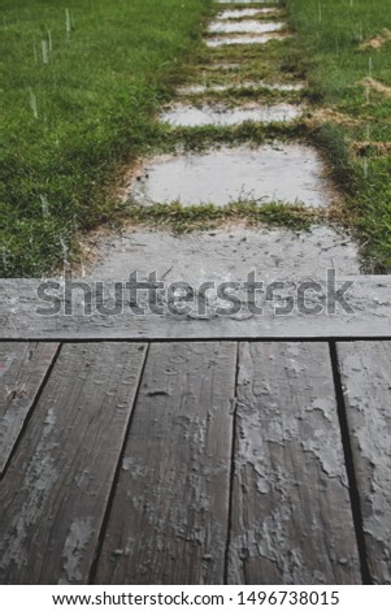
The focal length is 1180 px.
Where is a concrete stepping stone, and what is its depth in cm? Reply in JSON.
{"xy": [225, 255], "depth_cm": 258.8}
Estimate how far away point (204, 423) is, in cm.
170.2
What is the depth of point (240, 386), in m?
1.774
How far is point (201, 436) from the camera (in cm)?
167.6
